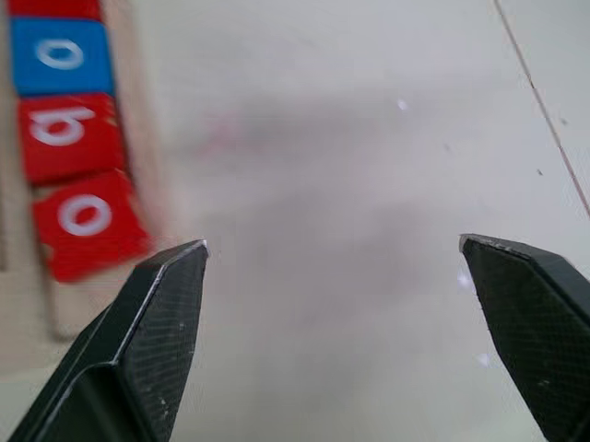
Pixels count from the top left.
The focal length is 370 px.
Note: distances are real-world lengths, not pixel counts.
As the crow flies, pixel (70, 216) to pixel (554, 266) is 133 millimetres.
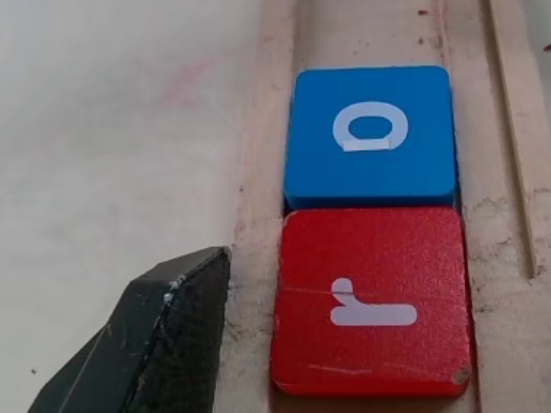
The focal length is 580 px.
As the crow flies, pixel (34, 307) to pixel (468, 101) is 90 millimetres.
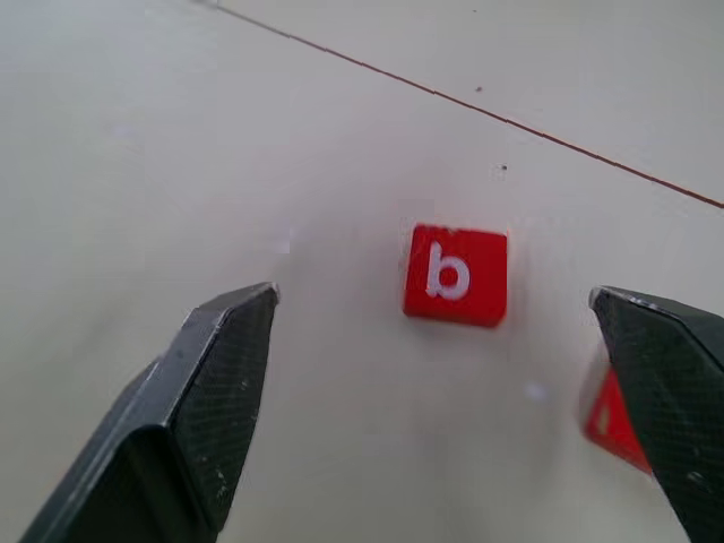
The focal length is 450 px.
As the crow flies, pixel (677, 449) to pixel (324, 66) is 181 millimetres.
